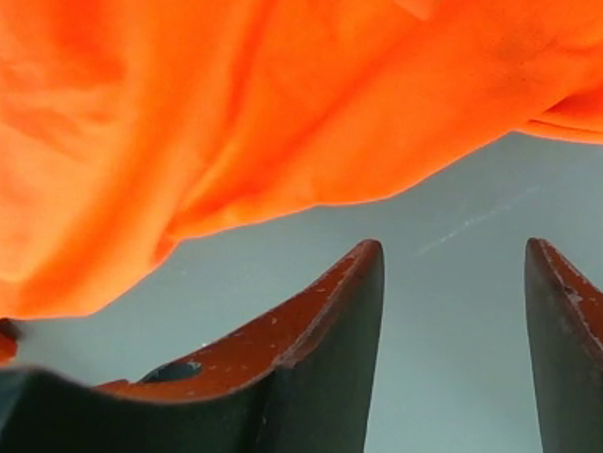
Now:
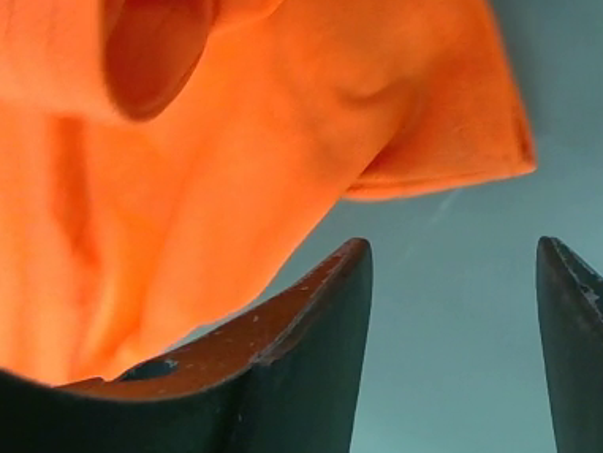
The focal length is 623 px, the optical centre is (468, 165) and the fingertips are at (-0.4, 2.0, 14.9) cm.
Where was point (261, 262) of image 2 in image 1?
[415, 165]
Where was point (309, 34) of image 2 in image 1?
out of view
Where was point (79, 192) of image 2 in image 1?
[249, 54]
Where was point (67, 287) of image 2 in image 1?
[206, 135]
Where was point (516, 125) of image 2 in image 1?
out of view
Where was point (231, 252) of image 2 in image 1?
[390, 148]
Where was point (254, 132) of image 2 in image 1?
[455, 49]
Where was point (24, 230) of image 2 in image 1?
[189, 77]
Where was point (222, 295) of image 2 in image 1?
[362, 185]
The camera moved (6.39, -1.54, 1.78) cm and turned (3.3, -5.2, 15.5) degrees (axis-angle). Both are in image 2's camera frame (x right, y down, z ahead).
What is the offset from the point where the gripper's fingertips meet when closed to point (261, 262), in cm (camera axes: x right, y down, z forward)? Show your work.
In image 1: (415, 165)
Lens distortion: small
Corrected for the turn = (415, 165) rotated by (-3.3, 5.2, -15.5) degrees = (478, 207)
Shift in x = 478 - 261 = 217 px
Pixels from centre = 478 - 468 = 10 px
Depth = (focal length × move right - pixels from centre × move ahead) / shift = (623 × 6.39 - 10 × 1.78) / 217 = (3980.97 - 17.8) / 217 = 3963.17 / 217 = 18.3 cm
Right of the camera = (x - centre x) × depth / focal length = (261 - 468) × 18.3 / 623 = -6.1 cm
Down from the camera = (y - centre y) × depth / focal length = (262 - 165) × 18.3 / 623 = 2.8 cm
Offset = (right, down, depth) - fingertips = (-6.1, 2.8, 18.3) - (-0.4, 2.0, 14.9) = (-5.7, 0.8, 3.4) cm
Would closing now pinch that exact spot? no
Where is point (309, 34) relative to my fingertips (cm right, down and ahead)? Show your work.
In image 1: out of view, so can't triangulate
Estimated depth ≈ 15.5 cm
Right of the camera = (x - centre x) × depth / focal length = (309 - 468) × 15.5 / 623 = -4.0 cm
Down from the camera = (y - centre y) × depth / focal length = (34 - 165) × 15.5 / 623 = -3.3 cm
Offset = (right, down, depth) - fingertips = (-4.0, -3.3, 15.5) - (-0.4, 2.0, 14.9) = (-3.6, -5.3, 0.6) cm
Would closing now pinch that exact spot? no
